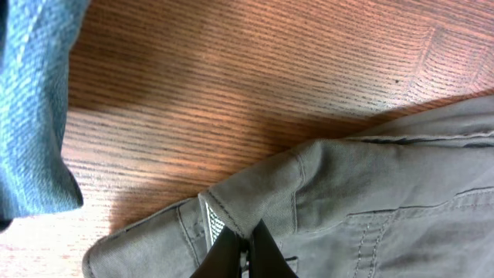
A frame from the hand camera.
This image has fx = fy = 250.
Tell me which way, left or right, the TCP should go for the grey fabric at <371, 201>. -> Right.
How far forward must the end effector still travel before its fingertips come level with the grey fabric at <371, 201>? (in inches) -> ~1.4 inches.
